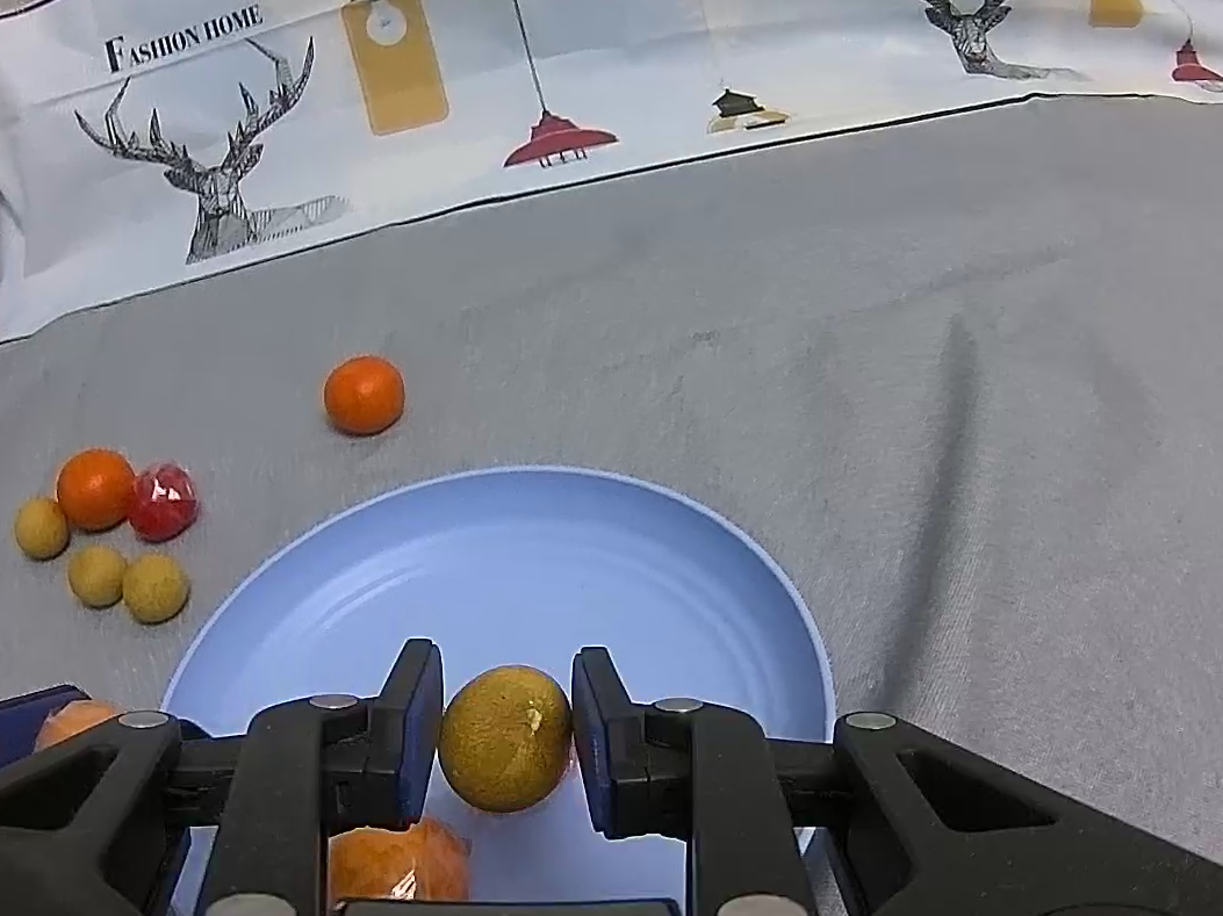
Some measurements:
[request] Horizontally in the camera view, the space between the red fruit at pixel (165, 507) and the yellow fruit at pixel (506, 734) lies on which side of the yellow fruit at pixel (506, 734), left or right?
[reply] Left
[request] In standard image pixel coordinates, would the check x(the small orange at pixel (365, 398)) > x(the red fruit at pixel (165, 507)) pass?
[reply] Yes
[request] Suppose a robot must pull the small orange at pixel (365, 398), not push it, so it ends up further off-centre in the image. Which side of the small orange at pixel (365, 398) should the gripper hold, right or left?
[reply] Left
